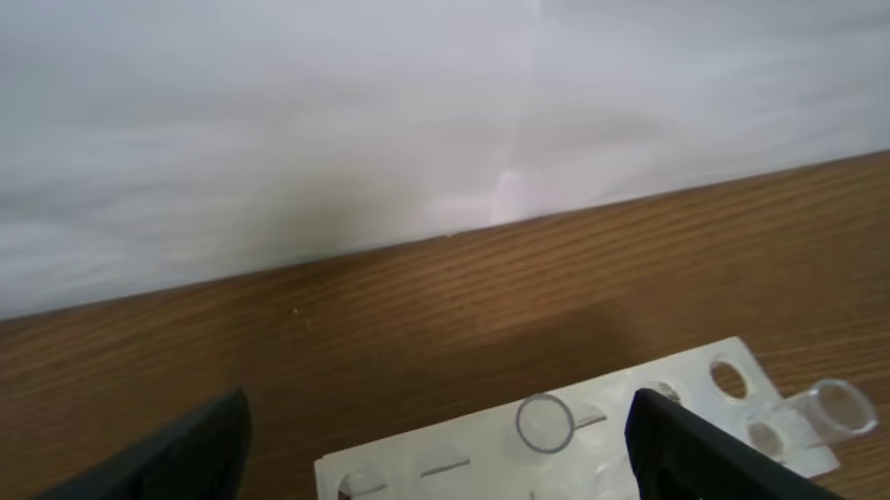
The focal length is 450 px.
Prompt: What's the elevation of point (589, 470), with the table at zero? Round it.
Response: approximately 9 cm

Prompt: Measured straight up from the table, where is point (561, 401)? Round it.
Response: approximately 9 cm

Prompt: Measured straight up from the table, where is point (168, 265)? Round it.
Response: approximately 2 cm

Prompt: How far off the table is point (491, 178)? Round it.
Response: approximately 5 cm

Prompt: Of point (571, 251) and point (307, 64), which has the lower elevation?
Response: point (571, 251)

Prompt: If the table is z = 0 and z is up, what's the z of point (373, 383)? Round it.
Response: approximately 0 cm

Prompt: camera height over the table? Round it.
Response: approximately 26 cm

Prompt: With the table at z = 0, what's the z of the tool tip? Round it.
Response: approximately 17 cm

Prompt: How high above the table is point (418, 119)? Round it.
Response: approximately 10 cm

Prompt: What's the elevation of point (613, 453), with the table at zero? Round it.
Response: approximately 9 cm

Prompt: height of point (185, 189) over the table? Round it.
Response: approximately 8 cm

